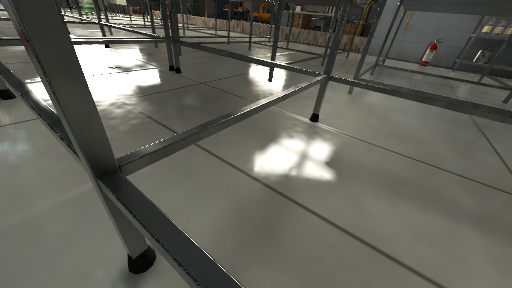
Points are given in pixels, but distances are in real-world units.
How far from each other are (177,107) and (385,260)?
111.1 cm

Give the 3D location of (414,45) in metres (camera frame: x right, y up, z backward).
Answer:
(3.386, 2.104, -4.123)

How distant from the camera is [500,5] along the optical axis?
5.963 feet

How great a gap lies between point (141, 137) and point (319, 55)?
264.4 cm

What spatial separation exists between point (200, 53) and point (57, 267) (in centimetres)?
271.5

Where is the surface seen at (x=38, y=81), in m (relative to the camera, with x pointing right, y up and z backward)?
(-1.384, 0.398, -1.228)

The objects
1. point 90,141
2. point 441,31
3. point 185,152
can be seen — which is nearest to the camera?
point 90,141

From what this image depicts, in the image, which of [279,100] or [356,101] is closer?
[279,100]

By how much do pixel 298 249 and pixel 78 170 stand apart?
0.720 meters

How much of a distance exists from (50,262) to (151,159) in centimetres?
34.5

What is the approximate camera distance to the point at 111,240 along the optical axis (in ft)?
1.486

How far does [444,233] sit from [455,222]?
0.272 feet

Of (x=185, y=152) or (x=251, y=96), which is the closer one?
(x=185, y=152)

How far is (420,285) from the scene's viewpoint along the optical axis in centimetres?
43.7

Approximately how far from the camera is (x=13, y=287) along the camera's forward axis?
36.4cm

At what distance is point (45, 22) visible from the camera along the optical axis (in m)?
0.176

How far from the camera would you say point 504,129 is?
4.355 feet

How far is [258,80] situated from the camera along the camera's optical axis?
5.794 ft

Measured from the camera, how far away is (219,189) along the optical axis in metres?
0.618

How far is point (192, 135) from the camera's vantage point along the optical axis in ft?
1.252

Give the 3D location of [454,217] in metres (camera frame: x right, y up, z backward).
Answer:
(0.634, -0.235, -0.616)

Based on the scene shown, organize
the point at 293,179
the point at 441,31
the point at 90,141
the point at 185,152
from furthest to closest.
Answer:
1. the point at 441,31
2. the point at 185,152
3. the point at 293,179
4. the point at 90,141
